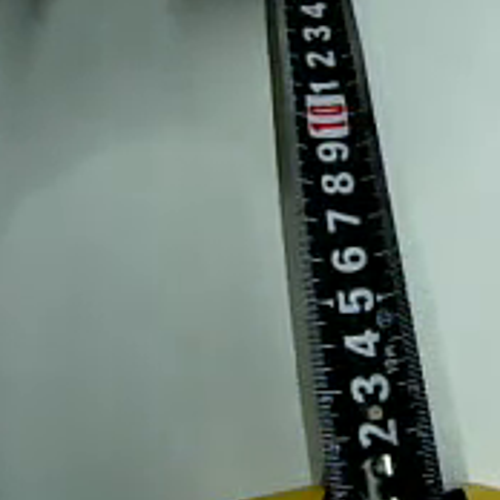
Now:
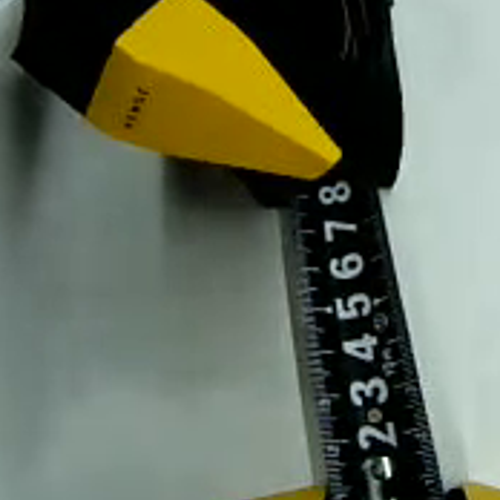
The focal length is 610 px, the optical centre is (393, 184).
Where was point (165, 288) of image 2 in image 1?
[169, 52]
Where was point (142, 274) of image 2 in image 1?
[151, 44]
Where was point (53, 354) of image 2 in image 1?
[65, 108]
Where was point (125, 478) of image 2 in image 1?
[117, 196]
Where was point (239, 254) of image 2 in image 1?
[234, 27]
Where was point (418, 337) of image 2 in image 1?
[376, 76]
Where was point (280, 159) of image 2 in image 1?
out of view
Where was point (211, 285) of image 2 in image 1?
[208, 48]
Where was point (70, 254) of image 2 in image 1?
[89, 36]
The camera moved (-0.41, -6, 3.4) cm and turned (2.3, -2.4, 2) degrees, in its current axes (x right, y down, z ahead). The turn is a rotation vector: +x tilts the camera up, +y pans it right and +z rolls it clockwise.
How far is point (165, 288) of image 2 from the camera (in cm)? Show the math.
Same point in image 1: (169, 52)
Lens distortion: too large to triangulate
Depth ≈ 15.2 cm
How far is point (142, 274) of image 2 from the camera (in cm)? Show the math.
Same point in image 1: (151, 44)
Lens distortion: too large to triangulate
Depth ≈ 15.4 cm
